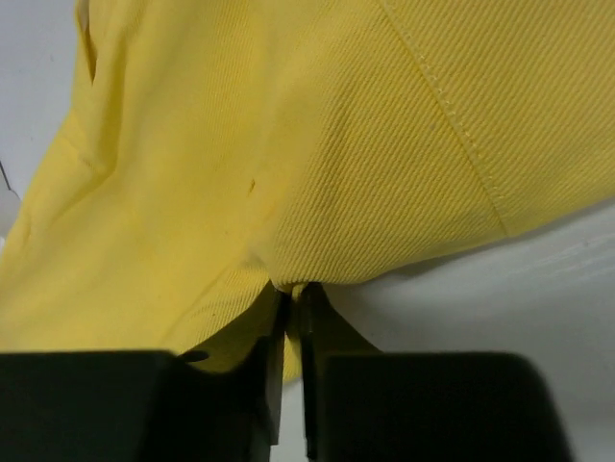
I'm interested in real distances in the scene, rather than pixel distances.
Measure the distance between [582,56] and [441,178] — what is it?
41 mm

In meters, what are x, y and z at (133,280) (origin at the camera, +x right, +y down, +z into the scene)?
(-0.111, 0.029, 0.237)

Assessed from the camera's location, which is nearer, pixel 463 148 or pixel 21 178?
pixel 463 148

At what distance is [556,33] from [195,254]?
0.17 meters

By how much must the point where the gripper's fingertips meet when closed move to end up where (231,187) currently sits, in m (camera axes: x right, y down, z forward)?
(-0.031, -0.040, 0.025)

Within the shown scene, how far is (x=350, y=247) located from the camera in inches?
4.43

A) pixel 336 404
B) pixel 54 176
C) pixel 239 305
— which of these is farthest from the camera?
pixel 54 176

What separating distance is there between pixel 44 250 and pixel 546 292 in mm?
329

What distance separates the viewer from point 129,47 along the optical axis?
19.0 centimetres

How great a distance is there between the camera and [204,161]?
17.9 centimetres

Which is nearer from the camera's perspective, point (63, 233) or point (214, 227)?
point (214, 227)

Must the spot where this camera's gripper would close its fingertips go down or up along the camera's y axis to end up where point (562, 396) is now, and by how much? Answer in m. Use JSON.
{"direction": "down", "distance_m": 0.032}

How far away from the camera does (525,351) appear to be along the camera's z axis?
0.400ft

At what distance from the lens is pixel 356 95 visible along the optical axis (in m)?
0.10

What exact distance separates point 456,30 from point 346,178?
4.6cm

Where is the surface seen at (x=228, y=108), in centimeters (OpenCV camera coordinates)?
(-3.5, -5.4, 16.4)

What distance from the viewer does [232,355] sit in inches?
2.89

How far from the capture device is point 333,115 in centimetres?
10.5

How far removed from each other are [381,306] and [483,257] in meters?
0.04

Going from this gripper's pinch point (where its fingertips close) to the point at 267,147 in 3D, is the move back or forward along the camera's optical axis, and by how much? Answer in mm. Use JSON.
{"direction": "back", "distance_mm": 21}

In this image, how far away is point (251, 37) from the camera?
0.15m

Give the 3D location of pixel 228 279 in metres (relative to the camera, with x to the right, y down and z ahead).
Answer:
(-0.036, 0.020, 0.167)

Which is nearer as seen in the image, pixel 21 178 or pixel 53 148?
pixel 53 148

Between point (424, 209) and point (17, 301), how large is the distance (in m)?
0.37

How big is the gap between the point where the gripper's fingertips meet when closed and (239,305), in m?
0.03

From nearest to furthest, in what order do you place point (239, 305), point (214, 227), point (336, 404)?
1. point (336, 404)
2. point (239, 305)
3. point (214, 227)

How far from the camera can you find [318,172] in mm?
109
